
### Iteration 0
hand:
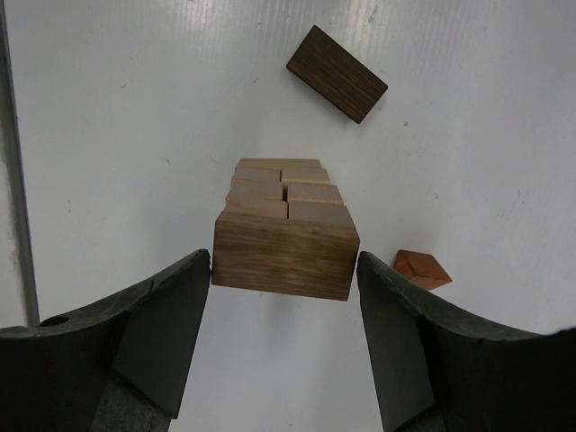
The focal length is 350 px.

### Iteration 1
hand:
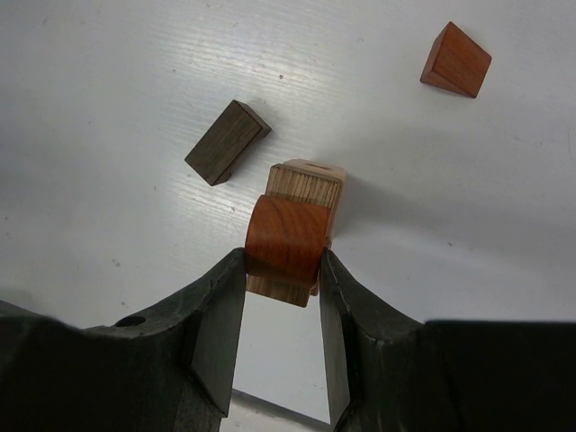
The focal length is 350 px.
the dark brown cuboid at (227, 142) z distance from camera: 25.8 centimetres
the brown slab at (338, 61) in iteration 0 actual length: 5.9 centimetres
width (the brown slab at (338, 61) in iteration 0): 2.9 centimetres
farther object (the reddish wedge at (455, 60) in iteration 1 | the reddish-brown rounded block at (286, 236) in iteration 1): the reddish wedge
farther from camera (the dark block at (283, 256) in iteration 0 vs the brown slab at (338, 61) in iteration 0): the brown slab
